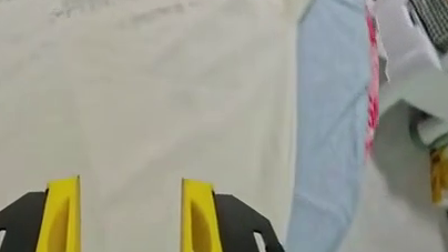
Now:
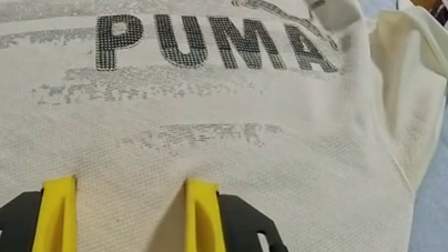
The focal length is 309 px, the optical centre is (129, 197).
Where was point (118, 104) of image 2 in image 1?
[99, 13]
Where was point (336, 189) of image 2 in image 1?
[238, 28]
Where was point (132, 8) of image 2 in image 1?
out of view
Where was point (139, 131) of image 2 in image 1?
[115, 21]
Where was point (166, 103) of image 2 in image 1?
[127, 5]
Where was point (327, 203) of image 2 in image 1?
[234, 36]
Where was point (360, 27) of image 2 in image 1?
out of view
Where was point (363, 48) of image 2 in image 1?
out of view
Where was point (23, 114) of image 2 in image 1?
[45, 29]
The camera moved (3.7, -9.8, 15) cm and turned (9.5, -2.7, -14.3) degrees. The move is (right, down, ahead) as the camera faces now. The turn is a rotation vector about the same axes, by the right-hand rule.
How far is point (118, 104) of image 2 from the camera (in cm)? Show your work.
Same point in image 1: (99, 13)
Lens distortion: too large to triangulate
Depth ≈ 21.4 cm
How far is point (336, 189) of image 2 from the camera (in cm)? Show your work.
Same point in image 1: (238, 28)
Lens distortion: too large to triangulate
Depth ≈ 19.1 cm
